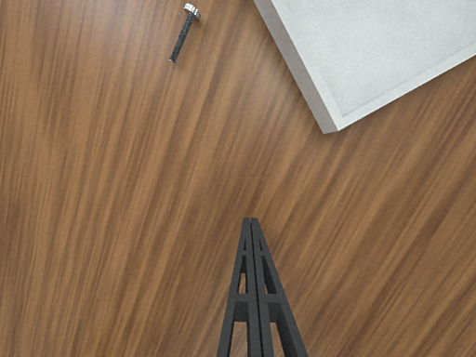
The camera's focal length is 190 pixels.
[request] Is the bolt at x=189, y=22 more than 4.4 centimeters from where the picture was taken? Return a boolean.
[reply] True
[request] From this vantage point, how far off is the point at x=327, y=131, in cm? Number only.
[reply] 10.8
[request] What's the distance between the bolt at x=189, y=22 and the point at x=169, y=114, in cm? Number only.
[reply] 5.4
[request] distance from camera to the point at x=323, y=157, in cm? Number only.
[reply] 11.9
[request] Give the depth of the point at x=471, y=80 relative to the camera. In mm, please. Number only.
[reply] 104
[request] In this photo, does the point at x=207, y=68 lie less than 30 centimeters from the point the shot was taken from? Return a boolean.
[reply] True
